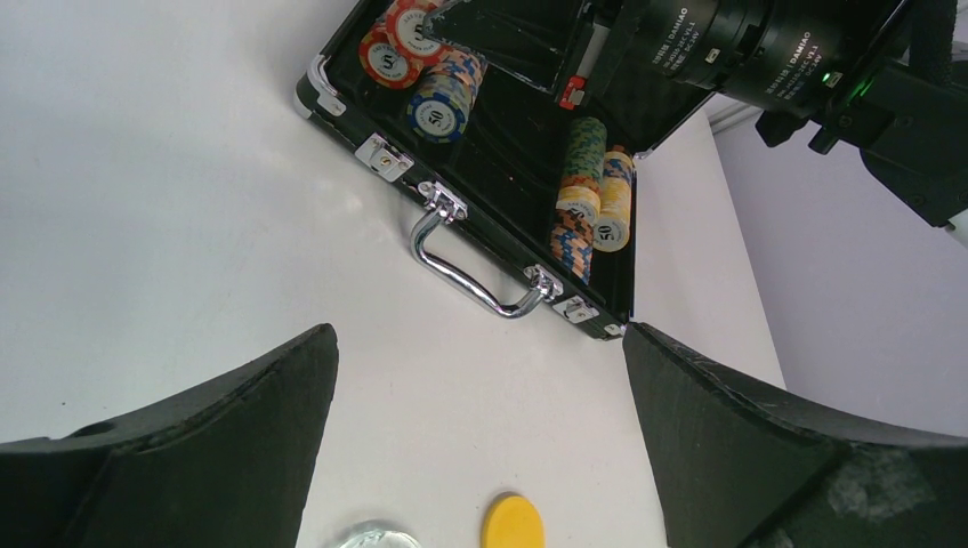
[INFO] the case handle near (445, 206) lateral offset from jaws: 2.3 centimetres left
[INFO] finger-to-yellow token near (515, 510) gap: 20.0 centimetres
[INFO] the case handle near (445, 206) forward offset from the fingertips along the gripper's axis: 14.1 centimetres
